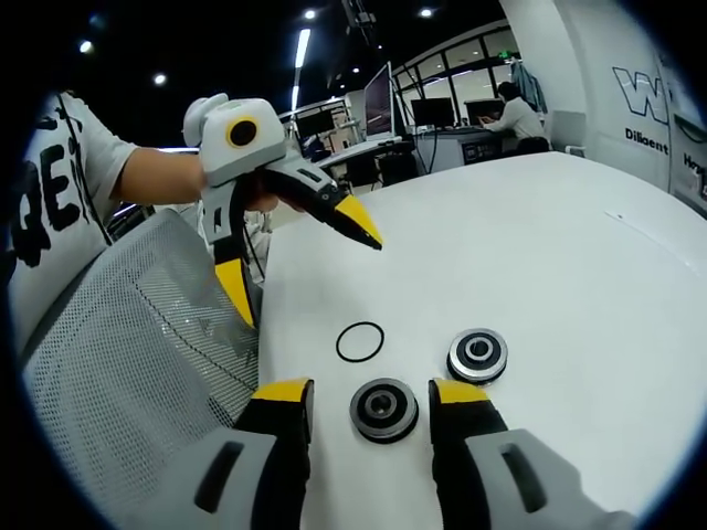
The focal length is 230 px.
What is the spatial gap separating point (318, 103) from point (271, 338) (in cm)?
512.4

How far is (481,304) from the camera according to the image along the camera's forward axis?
7.50 inches

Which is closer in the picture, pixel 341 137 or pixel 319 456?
pixel 319 456

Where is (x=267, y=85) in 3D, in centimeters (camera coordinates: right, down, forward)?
(-170.9, -331.1, 292.9)

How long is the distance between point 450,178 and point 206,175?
547mm

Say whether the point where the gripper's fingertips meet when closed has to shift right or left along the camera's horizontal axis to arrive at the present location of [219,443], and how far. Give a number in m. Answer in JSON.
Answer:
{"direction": "left", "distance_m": 0.048}

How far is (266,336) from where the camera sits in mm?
233

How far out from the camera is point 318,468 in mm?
109

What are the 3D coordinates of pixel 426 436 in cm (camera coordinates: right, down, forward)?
(3.9, 10.2, 11.4)

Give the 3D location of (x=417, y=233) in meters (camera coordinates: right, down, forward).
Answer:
(0.077, -0.054, 0.331)

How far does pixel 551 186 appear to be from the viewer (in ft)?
1.221

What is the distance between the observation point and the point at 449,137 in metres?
1.743

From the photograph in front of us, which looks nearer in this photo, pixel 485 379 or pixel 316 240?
pixel 485 379

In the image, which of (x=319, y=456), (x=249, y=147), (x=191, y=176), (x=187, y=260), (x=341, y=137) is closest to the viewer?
(x=319, y=456)

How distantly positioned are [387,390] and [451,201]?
14.57 inches

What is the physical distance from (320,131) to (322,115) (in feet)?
0.862

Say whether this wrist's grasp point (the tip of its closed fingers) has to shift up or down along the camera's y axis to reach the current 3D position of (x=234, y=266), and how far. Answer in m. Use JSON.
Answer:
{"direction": "up", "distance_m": 0.065}

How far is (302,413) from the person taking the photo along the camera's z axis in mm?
77

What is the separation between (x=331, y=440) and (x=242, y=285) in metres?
0.119

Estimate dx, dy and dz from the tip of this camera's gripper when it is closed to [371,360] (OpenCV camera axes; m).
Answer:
(0.002, 0.009, 0.051)

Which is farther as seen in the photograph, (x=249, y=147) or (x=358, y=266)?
(x=358, y=266)

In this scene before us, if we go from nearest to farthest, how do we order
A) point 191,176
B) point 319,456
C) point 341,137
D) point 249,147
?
point 319,456 < point 249,147 < point 191,176 < point 341,137

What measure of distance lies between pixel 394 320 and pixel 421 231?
0.175m

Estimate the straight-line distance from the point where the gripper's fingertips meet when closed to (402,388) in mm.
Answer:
24

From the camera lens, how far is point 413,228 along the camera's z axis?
349mm

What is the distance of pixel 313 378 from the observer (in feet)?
0.573

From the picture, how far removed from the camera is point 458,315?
189 mm
